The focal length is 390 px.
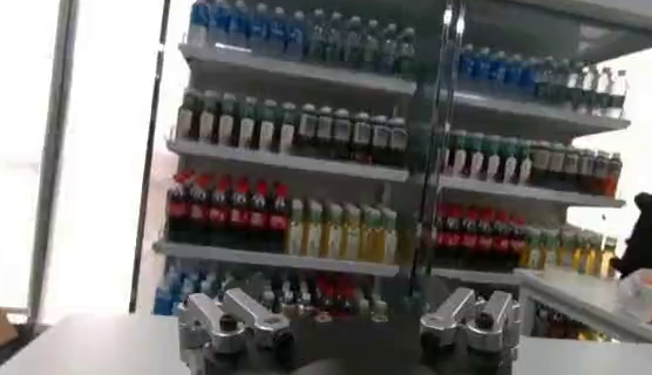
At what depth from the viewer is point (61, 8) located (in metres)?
1.789

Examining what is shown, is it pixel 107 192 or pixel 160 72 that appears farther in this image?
pixel 107 192

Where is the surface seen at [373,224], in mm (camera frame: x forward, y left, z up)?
(1466, -178, -139)

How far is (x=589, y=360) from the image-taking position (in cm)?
66.4

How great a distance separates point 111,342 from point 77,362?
5.6 centimetres

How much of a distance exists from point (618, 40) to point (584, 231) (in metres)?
0.907

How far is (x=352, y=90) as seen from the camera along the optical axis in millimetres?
1565

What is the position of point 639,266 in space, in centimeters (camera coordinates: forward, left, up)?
(134.3, -108.5, -27.4)

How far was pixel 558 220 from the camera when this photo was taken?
194.3 cm

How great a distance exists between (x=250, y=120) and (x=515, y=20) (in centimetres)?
130.4

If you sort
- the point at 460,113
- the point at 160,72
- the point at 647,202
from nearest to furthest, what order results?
1. the point at 160,72
2. the point at 647,202
3. the point at 460,113

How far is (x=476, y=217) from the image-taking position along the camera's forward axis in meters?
1.558

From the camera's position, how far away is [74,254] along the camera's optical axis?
1852 mm

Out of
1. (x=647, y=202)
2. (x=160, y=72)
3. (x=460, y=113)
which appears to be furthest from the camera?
(x=460, y=113)

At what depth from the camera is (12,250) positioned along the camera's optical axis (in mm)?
1829

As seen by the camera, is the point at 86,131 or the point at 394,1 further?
the point at 86,131

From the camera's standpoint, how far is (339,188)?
1761mm

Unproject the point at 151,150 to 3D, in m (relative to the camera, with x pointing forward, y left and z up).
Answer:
(1.223, 0.555, 0.118)

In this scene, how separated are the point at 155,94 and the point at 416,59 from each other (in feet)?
3.209

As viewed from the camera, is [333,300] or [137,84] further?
[137,84]

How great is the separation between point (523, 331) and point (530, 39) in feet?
4.319

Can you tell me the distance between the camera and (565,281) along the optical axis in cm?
125.3

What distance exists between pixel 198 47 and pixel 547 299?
145.9cm
